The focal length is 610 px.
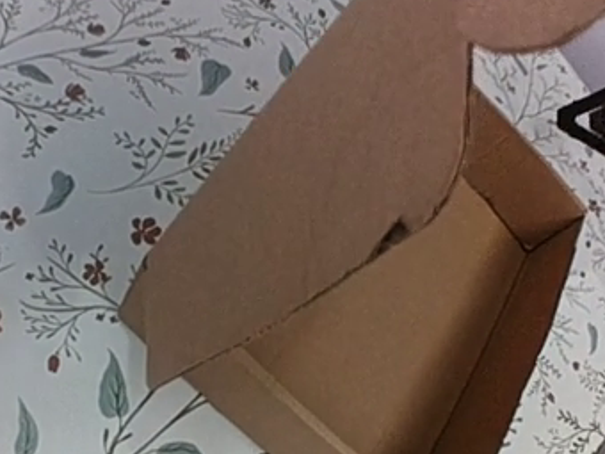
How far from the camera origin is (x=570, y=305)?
44.4 centimetres

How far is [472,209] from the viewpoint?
431mm

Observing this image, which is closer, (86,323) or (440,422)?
(86,323)

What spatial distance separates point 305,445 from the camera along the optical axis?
0.819ft

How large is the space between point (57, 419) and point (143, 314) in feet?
0.203

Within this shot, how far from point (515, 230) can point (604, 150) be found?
3.55 inches

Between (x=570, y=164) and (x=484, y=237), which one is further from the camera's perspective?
(x=570, y=164)

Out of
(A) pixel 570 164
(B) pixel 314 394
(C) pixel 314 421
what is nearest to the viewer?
(C) pixel 314 421

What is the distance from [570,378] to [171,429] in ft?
0.978

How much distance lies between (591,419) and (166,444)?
1.046 ft

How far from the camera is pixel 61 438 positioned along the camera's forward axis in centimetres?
24.0

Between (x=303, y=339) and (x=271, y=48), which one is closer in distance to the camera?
(x=303, y=339)

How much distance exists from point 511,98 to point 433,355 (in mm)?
283

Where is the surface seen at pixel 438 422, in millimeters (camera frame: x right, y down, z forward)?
(82, 112, 337)

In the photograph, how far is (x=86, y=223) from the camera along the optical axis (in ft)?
0.952

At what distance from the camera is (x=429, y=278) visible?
38.1cm

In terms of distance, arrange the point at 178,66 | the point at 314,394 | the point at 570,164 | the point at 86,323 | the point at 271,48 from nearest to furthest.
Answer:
the point at 86,323 → the point at 314,394 → the point at 178,66 → the point at 271,48 → the point at 570,164

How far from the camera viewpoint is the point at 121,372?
0.873 ft

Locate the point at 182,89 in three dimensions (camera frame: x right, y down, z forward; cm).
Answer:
(-7.1, -8.4, 35.6)

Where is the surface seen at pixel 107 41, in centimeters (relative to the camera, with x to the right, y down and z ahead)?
(-11.6, -11.5, 34.8)

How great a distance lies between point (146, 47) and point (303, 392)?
227 mm

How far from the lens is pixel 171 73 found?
359mm

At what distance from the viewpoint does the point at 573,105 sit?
406 mm
